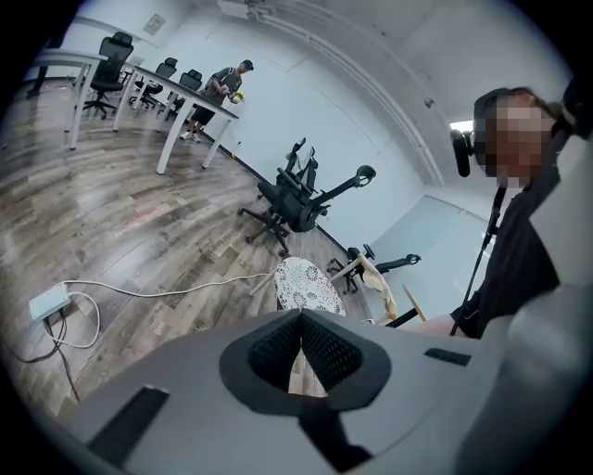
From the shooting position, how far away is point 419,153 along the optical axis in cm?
209.6

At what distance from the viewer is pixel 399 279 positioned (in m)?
2.027

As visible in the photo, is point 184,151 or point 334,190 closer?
point 334,190

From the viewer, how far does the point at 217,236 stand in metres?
0.996

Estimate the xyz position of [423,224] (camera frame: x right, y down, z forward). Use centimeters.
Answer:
(236.7, -24.4, 219.5)

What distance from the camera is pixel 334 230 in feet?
10.525

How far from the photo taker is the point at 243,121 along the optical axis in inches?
89.47

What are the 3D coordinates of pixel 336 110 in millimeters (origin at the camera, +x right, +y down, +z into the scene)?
(698, -2502, 2178)

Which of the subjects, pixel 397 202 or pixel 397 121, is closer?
pixel 397 121

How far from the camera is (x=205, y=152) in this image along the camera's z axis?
1830mm

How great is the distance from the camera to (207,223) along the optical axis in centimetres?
99.9

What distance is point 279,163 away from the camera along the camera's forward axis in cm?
266.2

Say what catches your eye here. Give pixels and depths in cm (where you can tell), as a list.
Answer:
- person (221,82)
- far-off cushion (308,288): 60.8 cm

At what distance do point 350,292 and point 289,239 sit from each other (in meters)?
1.281

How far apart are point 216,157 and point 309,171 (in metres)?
1.689

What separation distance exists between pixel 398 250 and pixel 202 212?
3.083 meters

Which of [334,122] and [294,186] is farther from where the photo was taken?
[334,122]

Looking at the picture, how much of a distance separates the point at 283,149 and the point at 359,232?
2.451 m
